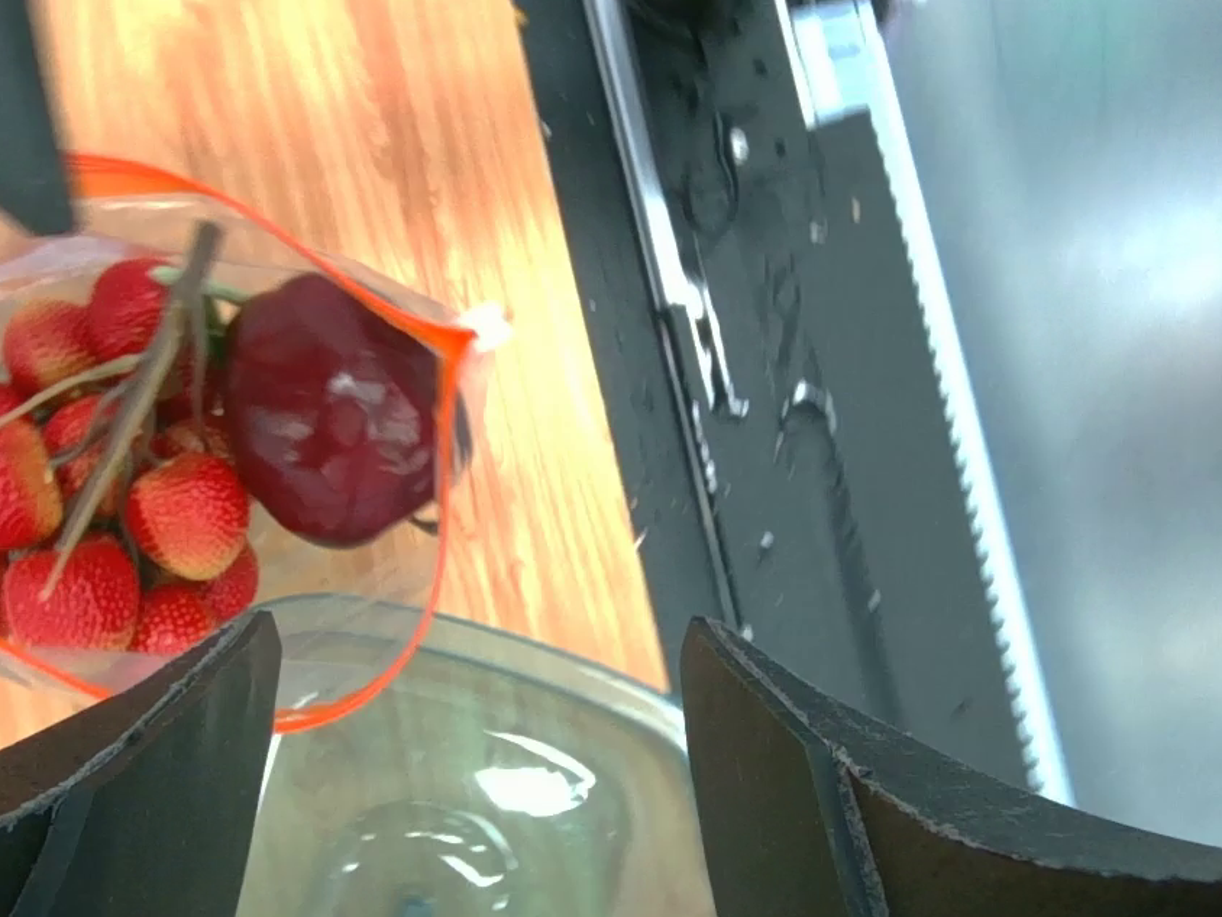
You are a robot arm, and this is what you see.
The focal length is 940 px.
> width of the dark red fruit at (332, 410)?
~8.1 centimeters
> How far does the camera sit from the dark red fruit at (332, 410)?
~27.2 centimeters
